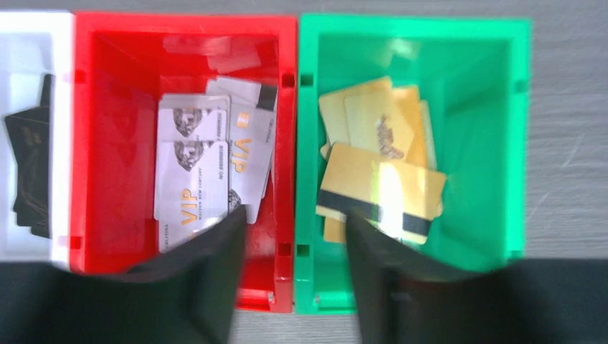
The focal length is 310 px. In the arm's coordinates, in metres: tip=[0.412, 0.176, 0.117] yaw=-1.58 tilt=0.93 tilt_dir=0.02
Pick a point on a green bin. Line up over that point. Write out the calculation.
Green bin: at (487, 143)
Spot straight below the gripper: (295, 211)
Error right in the picture ≈ 0.112 m
Error up in the picture ≈ 0.038 m
Picture right, in the arm's axes = (cos(yaw), sin(yaw)) = (cos(-1.58), sin(-1.58)) = (-0.009, -1.000)
Picture up, in the arm's axes = (-sin(yaw), cos(yaw)) = (1.000, -0.009)
Move = error right × picture right + error up × picture up = 0.112 × (-0.009, -1.000) + 0.038 × (1.000, -0.009) = (0.037, -0.112) m
New position = tip + move = (0.412, 0.176) + (0.037, -0.112) = (0.449, 0.064) m
Distance to move = √(0.037² + (-0.112)²) = 0.118 m
Lined up to begin with (within 0.02 m)? 0.118 ≥ 0.02, so no
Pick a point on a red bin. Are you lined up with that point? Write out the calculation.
Red bin: at (115, 143)
Spot straight below the gripper: (295, 211)
Error right in the picture ≈ -0.112 m
Error up in the picture ≈ 0.040 m
Picture right, in the arm's axes = (cos(yaw), sin(yaw)) = (cos(-1.58), sin(-1.58)) = (-0.009, -1.000)
Picture up, in the arm's axes = (-sin(yaw), cos(yaw)) = (1.000, -0.009)
Move = error right × picture right + error up × picture up = -0.112 × (-0.009, -1.000) + 0.040 × (1.000, -0.009) = (0.041, 0.112) m
New position = tip + move = (0.412, 0.176) + (0.041, 0.112) = (0.453, 0.288) m
Distance to move = √(0.041² + 0.112²) = 0.119 m
Lined up (within 0.02 m)? 0.119 ≥ 0.02, so no
